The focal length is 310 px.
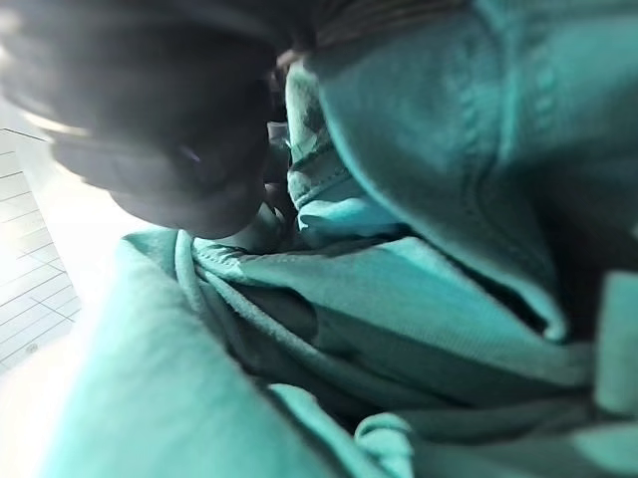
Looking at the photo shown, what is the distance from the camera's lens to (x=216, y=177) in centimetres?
6.4

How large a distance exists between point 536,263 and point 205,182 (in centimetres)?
6.5

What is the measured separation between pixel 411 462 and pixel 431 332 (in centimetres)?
2.6

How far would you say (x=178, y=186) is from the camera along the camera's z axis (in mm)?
63

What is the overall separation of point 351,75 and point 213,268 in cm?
6.0

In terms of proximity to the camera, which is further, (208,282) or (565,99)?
(208,282)

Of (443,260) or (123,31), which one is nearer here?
(123,31)

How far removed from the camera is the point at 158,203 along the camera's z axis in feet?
0.216

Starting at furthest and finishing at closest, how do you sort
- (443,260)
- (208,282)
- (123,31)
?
(208,282)
(443,260)
(123,31)

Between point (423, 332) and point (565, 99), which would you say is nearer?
point (565, 99)

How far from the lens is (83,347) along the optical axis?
0.057m

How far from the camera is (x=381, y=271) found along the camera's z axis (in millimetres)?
72

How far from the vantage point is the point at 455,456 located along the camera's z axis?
5.9cm

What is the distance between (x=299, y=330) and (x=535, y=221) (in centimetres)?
5.4

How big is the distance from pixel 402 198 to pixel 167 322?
0.166ft

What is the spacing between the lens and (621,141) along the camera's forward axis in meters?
0.046

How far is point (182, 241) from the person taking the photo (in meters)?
0.096

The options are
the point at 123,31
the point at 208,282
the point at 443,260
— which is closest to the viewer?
the point at 123,31

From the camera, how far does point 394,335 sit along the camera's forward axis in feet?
0.227

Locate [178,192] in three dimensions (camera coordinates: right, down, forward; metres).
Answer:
(-0.026, -0.012, 0.064)

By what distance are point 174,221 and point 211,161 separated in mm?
21

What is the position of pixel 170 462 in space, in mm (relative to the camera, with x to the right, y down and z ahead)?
(-26, 40, 60)

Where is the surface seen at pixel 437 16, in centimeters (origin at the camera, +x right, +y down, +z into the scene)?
(2.0, -3.6, 4.8)
